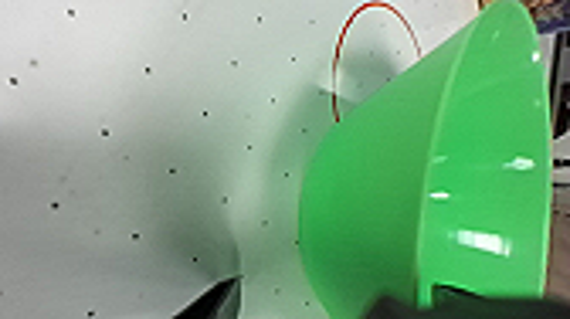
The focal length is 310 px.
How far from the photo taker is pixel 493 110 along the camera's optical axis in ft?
0.60

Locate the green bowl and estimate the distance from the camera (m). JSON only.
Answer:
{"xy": [425, 188], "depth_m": 0.083}

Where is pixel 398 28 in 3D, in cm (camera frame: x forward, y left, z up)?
(20.4, -7.5, 8.7)

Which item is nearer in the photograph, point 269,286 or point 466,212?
point 269,286

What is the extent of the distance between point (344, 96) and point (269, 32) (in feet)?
0.18

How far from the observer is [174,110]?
107 millimetres

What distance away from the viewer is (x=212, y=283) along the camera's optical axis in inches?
4.81

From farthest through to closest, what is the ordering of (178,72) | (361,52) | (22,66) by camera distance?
(361,52)
(178,72)
(22,66)

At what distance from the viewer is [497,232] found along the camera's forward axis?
198 millimetres

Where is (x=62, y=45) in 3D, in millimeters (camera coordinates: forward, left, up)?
(88, 63, 33)

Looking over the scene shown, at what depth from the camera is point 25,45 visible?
0.08 meters

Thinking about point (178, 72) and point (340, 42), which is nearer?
point (178, 72)

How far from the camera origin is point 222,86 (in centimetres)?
12.0

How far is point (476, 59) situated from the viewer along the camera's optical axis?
0.512 ft

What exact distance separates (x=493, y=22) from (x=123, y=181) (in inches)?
6.21

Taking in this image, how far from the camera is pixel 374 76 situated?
0.18 meters

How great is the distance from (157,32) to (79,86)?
31mm

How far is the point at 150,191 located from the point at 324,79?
9.4 centimetres
